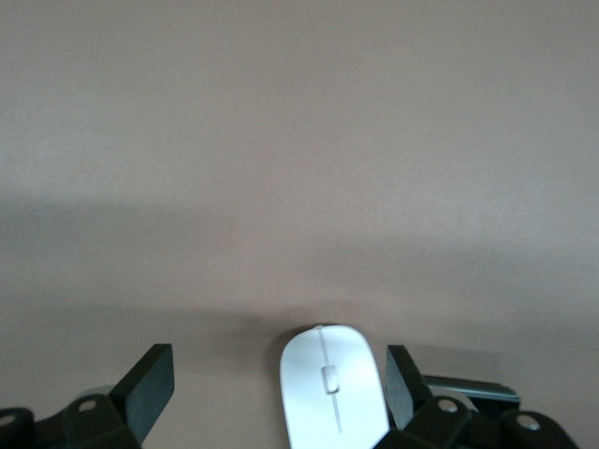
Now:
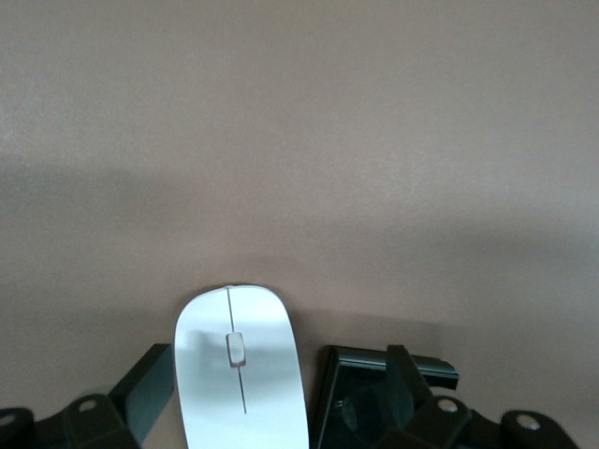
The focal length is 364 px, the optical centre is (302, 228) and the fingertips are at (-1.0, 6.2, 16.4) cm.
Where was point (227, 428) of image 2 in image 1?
[325, 444]
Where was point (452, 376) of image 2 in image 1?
[513, 400]
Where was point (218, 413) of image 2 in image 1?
[318, 433]
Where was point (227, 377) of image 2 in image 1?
[324, 403]
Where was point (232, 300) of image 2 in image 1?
[324, 338]
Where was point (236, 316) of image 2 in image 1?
[329, 351]
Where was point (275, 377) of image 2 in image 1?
[363, 403]
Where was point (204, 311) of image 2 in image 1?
[303, 348]
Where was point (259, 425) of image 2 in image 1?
[351, 443]
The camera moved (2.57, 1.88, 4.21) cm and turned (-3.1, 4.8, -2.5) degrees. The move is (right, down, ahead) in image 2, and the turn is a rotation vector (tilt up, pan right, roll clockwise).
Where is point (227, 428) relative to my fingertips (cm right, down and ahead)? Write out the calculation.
In image 1: (325, 444)
Lens distortion: small
Corrected for the turn = (325, 444) rotated by (3.1, -4.8, 2.5) degrees = (286, 418)
Disparity in x = 286 - 227 = 59 px
Pixels from centre = 286 - 302 = -16 px
Depth = (focal length * move right - pixels from centre * move ahead) / disparity = (364 * 2.57 - (-16) * 4.21) / 59 = (935.48 - (-67.36)) / 59 = 1002.84 / 59 = 17.0 cm
Right of the camera = (x - centre x) * depth / focal length = (227 - 302) * 17.0 / 364 = -3.5 cm
Down from the camera = (y - centre y) * depth / focal length = (428 - 228) * 17.0 / 364 = 9.3 cm
Offset = (right, down, depth) - fingertips = (-3.5, 9.3, 17.0) - (-1.0, 6.2, 16.4) = (-2.5, 3.1, 0.6) cm
Between the fingers? no
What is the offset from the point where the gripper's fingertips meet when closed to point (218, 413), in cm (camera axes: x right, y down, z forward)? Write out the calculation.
In image 1: (318, 433)
Lens distortion: small
Corrected for the turn = (318, 433) rotated by (3.1, -4.8, 2.5) degrees = (279, 408)
Disparity in x = 279 - 218 = 61 px
Pixels from centre = 279 - 302 = -23 px
Depth = (focal length * move right - pixels from centre * move ahead) / disparity = (364 * 2.57 - (-23) * 4.21) / 61 = (935.48 - (-96.83)) / 61 = 1032.31 / 61 = 16.9 cm
Right of the camera = (x - centre x) * depth / focal length = (218 - 302) * 16.9 / 364 = -3.9 cm
Down from the camera = (y - centre y) * depth / focal length = (413 - 228) * 16.9 / 364 = 8.6 cm
Offset = (right, down, depth) - fingertips = (-3.9, 8.6, 16.9) - (-1.0, 6.2, 16.4) = (-2.9, 2.4, 0.5) cm
Between the fingers? no
